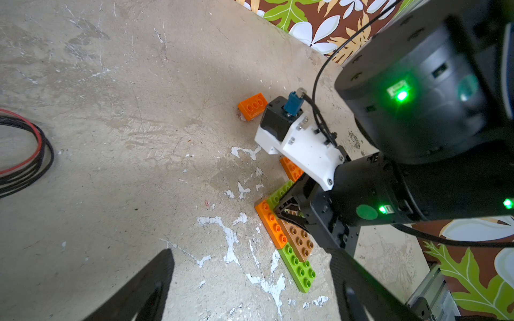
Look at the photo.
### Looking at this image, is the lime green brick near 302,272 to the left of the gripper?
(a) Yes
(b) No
b

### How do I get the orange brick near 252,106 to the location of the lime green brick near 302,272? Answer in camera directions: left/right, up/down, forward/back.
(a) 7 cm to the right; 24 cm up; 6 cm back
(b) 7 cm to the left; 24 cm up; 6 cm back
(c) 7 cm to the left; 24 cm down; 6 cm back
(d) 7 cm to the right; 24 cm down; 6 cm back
d

